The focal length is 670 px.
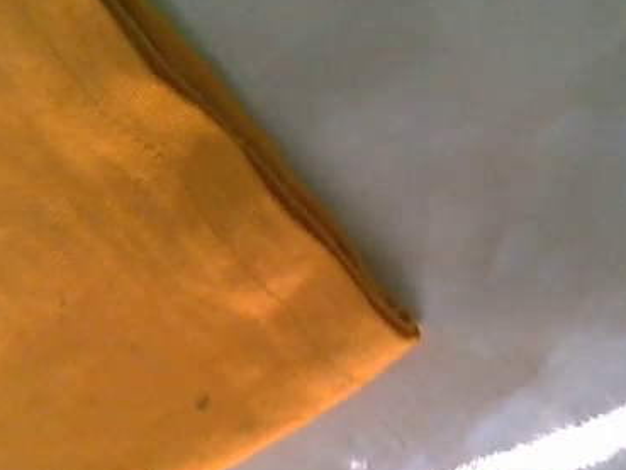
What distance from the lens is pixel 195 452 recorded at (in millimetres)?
145

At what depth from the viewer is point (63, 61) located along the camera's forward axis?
127 mm

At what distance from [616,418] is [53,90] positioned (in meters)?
0.122

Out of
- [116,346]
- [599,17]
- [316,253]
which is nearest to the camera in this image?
[599,17]

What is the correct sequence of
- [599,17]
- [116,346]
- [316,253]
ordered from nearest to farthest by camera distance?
[599,17] < [316,253] < [116,346]

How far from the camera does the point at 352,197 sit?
0.394 ft

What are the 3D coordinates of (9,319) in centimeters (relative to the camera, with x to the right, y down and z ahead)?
(-6.8, 1.9, 15.0)

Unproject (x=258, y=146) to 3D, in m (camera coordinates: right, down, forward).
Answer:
(-0.010, -0.016, 0.121)

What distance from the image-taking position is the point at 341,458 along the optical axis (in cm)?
13.7

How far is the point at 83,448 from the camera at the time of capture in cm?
15.5

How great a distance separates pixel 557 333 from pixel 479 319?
0.014m

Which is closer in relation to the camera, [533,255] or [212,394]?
[533,255]

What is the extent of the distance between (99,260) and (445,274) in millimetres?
71

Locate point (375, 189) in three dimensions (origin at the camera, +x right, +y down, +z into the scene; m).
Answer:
(0.011, -0.008, 0.118)

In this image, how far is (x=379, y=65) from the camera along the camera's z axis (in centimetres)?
11.2

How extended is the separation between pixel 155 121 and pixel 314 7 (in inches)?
1.43

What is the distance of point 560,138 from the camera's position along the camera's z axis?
0.107 metres

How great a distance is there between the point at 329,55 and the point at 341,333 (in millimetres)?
50

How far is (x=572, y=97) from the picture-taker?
0.345 feet

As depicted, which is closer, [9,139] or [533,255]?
[533,255]

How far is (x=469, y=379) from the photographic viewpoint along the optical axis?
0.124 metres

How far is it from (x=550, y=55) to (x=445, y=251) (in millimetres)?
37
